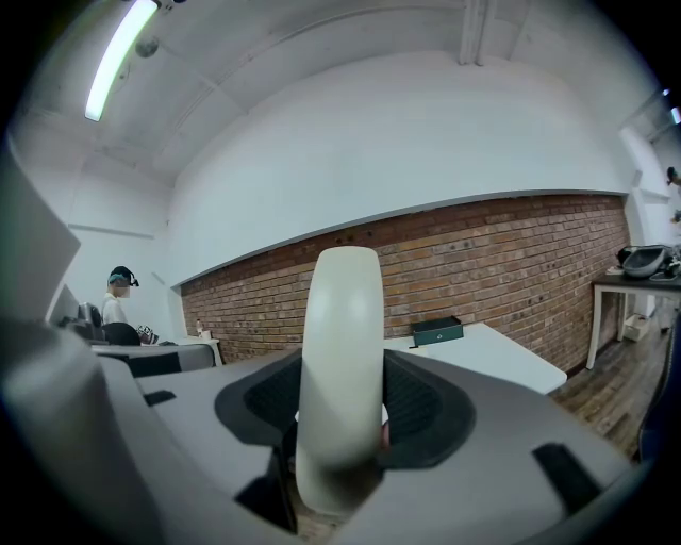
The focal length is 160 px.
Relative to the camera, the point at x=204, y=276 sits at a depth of 144.9 centimeters.
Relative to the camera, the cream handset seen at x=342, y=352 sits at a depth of 8.2 centimeters.
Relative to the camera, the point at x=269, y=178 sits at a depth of 100.8 centimeters.
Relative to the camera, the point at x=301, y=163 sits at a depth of 93.2 centimeters.
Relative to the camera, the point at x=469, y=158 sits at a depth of 64.2 centimeters.
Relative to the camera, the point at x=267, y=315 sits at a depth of 115.3 centimeters.
